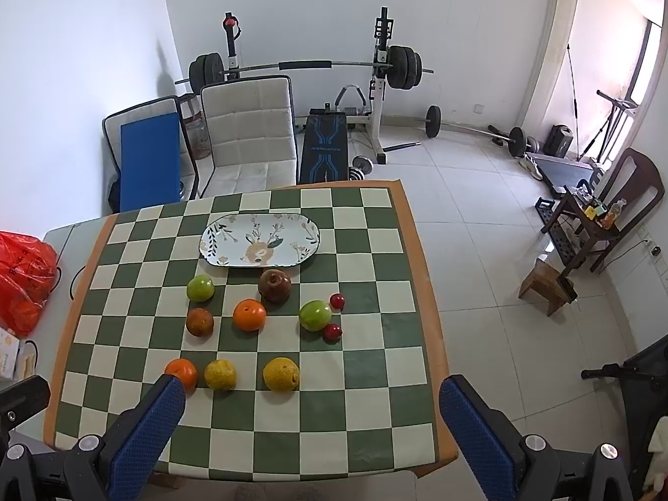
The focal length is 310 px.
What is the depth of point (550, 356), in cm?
123.4
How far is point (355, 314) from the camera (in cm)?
60.6
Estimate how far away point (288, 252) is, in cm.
68.1
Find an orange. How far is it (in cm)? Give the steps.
Location: (249, 313)
Endpoints: (249, 299), (249, 331)
Span in pixels = 331 − 299 = 32 px
Physical span ≈ 6.1 cm
Depth = focal length × physical span ÷ span in pixels = 310 × 6.1 ÷ 32 = 59.1 cm
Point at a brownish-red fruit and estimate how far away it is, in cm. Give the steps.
Location: (273, 282)
Endpoints: (259, 280), (290, 291)
Span in pixels = √((290 − 259)² + (291 − 280)²) = 33 px
Physical span ≈ 6.4 cm
Depth = focal length × physical span ÷ span in pixels = 310 × 6.4 ÷ 33 = 60.1 cm
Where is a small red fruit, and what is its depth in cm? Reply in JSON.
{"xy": [332, 331], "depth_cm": 56.4}
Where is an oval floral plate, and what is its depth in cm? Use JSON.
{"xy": [259, 240], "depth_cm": 70.4}
